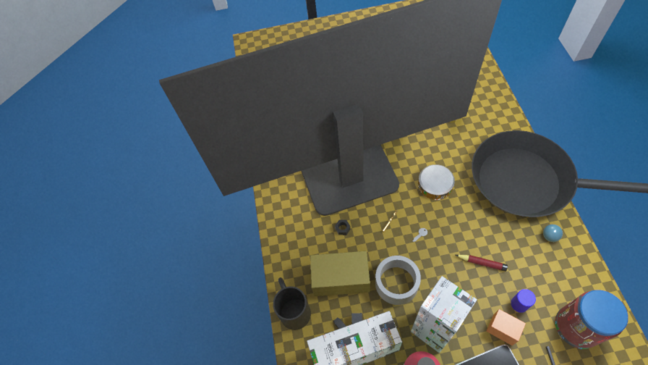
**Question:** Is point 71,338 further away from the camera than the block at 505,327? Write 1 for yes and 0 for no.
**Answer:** 1

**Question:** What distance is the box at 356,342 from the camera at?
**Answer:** 34.0 in

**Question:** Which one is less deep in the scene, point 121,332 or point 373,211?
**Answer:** Point 373,211

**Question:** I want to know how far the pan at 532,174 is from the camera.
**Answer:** 43.9 in

